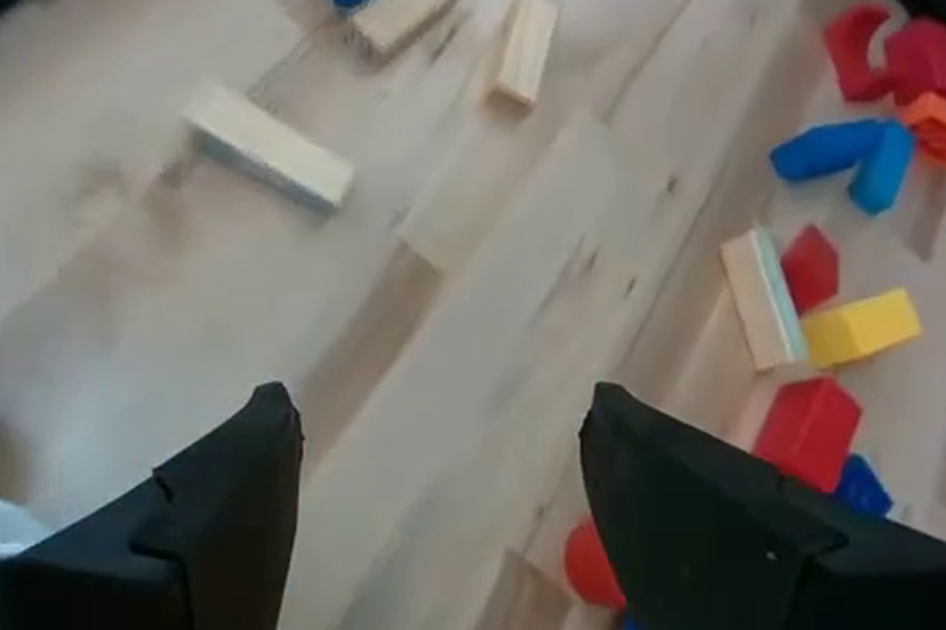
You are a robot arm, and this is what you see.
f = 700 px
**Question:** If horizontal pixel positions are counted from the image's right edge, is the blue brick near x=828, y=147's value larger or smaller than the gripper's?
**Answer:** Smaller

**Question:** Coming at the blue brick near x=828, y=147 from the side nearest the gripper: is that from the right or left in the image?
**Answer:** Left

